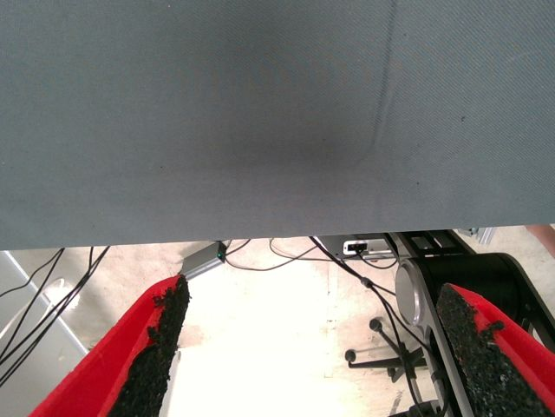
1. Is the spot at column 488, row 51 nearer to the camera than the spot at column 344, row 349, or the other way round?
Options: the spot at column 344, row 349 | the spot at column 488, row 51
the spot at column 488, row 51
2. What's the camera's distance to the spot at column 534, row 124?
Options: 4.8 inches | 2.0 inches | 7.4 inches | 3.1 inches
7.4 inches
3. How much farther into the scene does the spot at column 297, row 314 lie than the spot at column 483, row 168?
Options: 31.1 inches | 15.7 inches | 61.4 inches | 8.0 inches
61.4 inches
